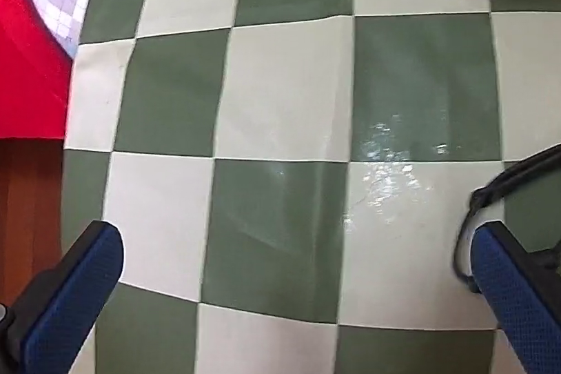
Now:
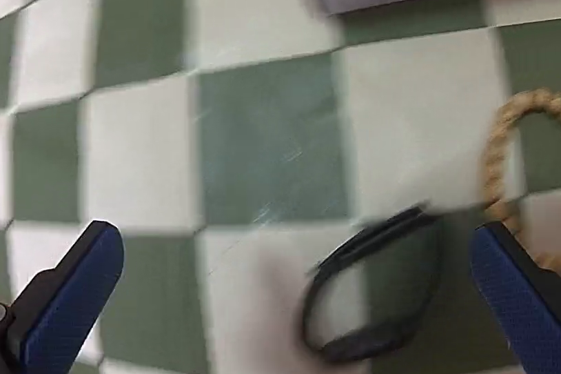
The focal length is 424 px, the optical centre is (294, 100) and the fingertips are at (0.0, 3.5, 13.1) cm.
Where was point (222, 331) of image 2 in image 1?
[354, 268]
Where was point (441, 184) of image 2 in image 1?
out of view
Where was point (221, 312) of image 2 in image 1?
[356, 249]
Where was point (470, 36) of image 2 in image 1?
out of view
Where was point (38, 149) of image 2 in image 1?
[162, 79]
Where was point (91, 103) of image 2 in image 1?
[229, 39]
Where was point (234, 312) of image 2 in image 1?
[371, 249]
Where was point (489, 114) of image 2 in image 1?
out of view
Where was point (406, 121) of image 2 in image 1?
[544, 79]
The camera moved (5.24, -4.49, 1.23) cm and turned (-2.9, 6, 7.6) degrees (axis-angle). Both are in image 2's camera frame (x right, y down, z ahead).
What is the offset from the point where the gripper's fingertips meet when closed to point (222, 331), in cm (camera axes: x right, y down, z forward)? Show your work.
Match in image 1: (354, 268)
Lens distortion: too large to triangulate
Depth ≈ 18.2 cm
Right of the camera ≈ -3.5 cm
Down from the camera ≈ 11.2 cm
From the fingertips = (right, down, depth) - fingertips = (-3.5, 11.2, 18.2) - (0.0, 3.5, 13.1) = (-3.5, 7.7, 5.1) cm
Is that point where the fingertips would close? no
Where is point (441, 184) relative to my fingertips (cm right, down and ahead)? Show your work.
Match in image 1: out of view, so can't triangulate
Depth ≈ 17.5 cm
Right of the camera ≈ 6.4 cm
Down from the camera ≈ 3.7 cm
From the fingertips = (right, down, depth) - fingertips = (6.4, 3.7, 17.5) - (0.0, 3.5, 13.1) = (6.4, 0.2, 4.4) cm
Is that point where the fingertips would close? no
